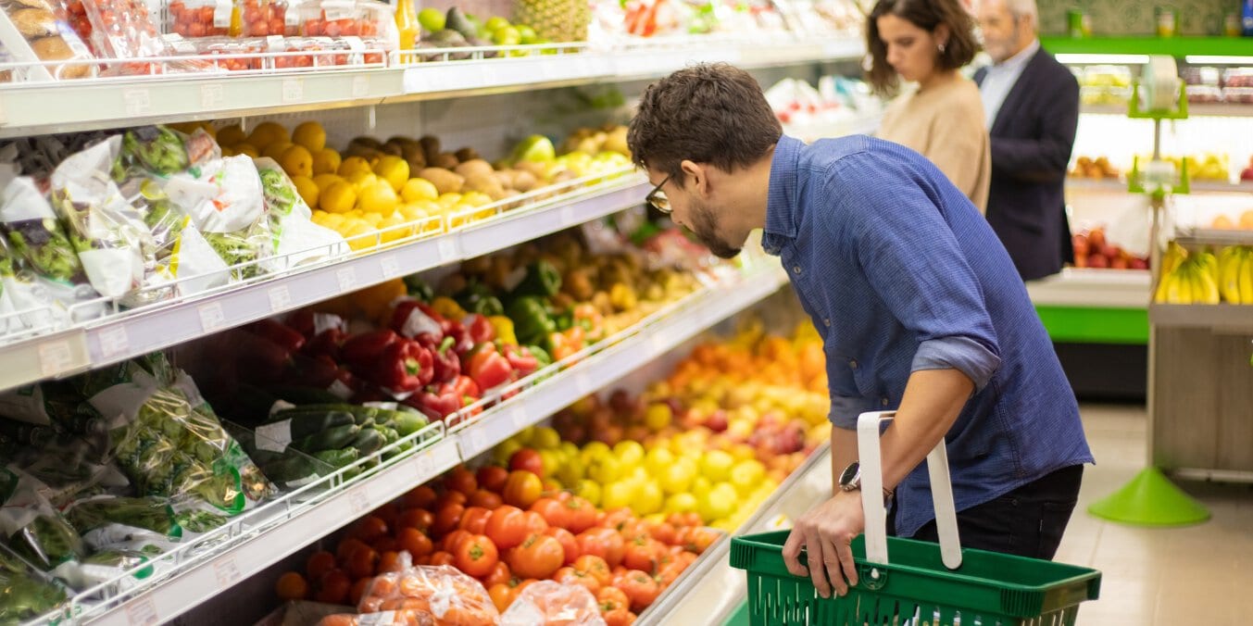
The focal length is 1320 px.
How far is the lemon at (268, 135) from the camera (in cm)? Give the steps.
Edges: (248, 142), (286, 128)
Actual size ~ 9.3 cm
Size in pixels = sqrt((286 - 248)**2 + (142 - 128)**2) = 40 px
Distance from the camera = focal length * actual size / size in pixels = 1320 * 9.3 / 40 = 306.9 cm
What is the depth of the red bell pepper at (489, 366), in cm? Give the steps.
Edges: (476, 348), (502, 384)
Actual size ~ 11.4 cm
Size in pixels = sqrt((502 - 476)**2 + (384 - 348)**2) = 44 px
Distance from the camera = focal length * actual size / size in pixels = 1320 * 11.4 / 44 = 342.0 cm
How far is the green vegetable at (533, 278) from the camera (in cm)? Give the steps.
Edges: (511, 289), (560, 289)
Actual size ~ 16.3 cm
Size in pixels = 560 - 511 = 49 px
Distance from the camera = focal length * actual size / size in pixels = 1320 * 16.3 / 49 = 439.1 cm
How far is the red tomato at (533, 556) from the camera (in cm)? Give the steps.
Edges: (509, 556), (565, 556)
Actual size ~ 14.5 cm
Size in pixels = 565 - 509 = 56 px
Distance from the camera = focal length * actual size / size in pixels = 1320 * 14.5 / 56 = 341.8 cm
